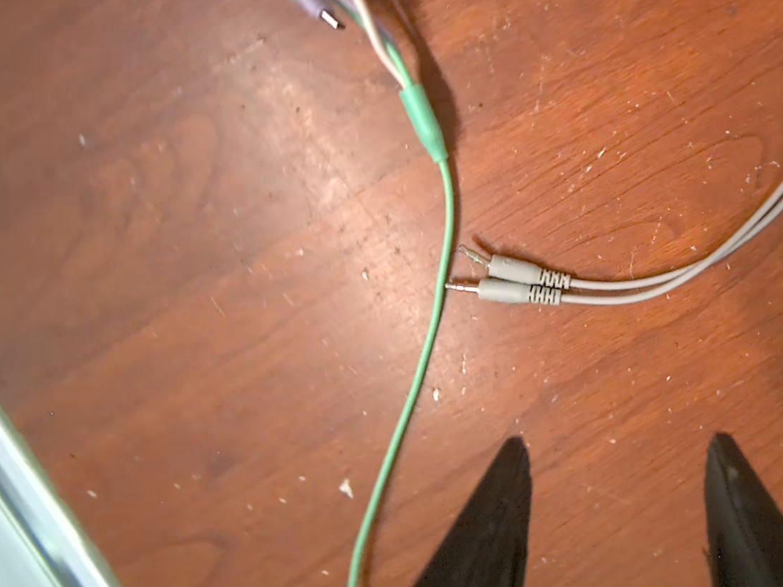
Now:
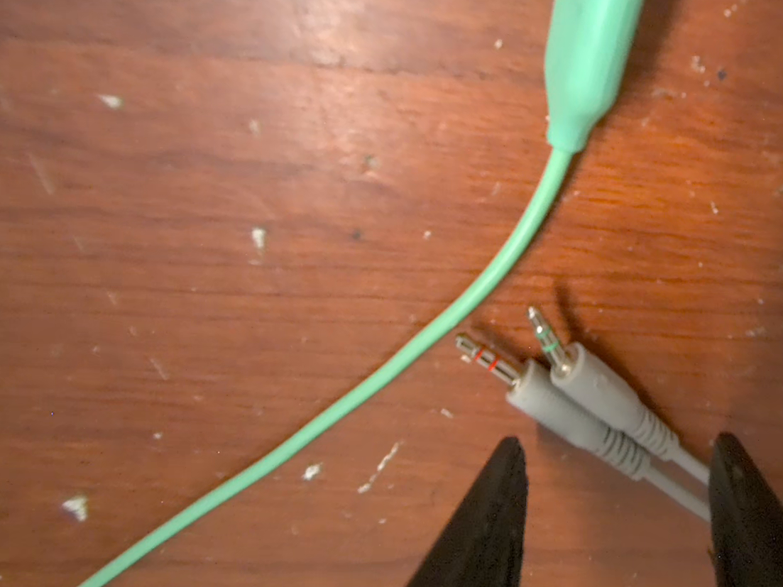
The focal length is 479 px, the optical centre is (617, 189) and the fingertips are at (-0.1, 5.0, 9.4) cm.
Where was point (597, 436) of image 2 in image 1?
[525, 292]
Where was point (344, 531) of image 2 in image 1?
[468, 428]
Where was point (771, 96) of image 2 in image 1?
[502, 98]
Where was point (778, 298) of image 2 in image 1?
[568, 167]
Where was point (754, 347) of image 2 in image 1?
[577, 195]
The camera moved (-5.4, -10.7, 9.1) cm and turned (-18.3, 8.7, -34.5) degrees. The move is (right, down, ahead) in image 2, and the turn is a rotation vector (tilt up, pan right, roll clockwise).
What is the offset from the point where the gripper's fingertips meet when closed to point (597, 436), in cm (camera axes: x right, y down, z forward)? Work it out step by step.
Same point in image 1: (525, 292)
Lens distortion: small
With the camera's turn undone = (525, 292) rotated by (18.3, -8.7, 34.5) degrees = (451, 51)
Disparity in y = 51 - 436 = -385 px
Pixels from centre = 51 - 189 = -138 px
Depth = (focal length × move down - pixels from centre × move ahead) / disparity = (479 × (-10.7) - (-138) × 9.1) / (-385) = (-5125.3 - (-1255.8)) / (-385) = -3869.5 / (-385) = 10.1 cm
Right of the camera ≈ -0.4 cm
Down from the camera ≈ 4.9 cm
Offset = (right, down, depth) - fingertips = (-0.4, 4.9, 10.1) - (-0.1, 5.0, 9.4) = (-0.3, -0.1, 0.7) cm
Would closing now pinch that exact spot? maybe
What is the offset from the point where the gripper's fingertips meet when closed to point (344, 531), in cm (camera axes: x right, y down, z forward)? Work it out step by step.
Same point in image 1: (468, 428)
Lens distortion: small
With the camera's turn undone = (468, 428) rotated by (18.3, -8.7, 34.5) degrees = (333, 133)
Disparity in y = 133 - 531 = -398 px
Pixels from centre = 133 - 189 = -56 px
Depth = (focal length × move down - pixels from centre × move ahead) / disparity = (479 × (-10.7) - (-56) × 9.1) / (-398) = (-5125.3 - (-509.6)) / (-398) = -4615.7 / (-398) = 11.6 cm
Right of the camera ≈ -6.6 cm
Down from the camera ≈ 7.8 cm
Offset = (right, down, depth) - fingertips = (-6.6, 7.8, 11.6) - (-0.1, 5.0, 9.4) = (-6.5, 2.8, 2.2) cm
Would closing now pinch that exact spot? no
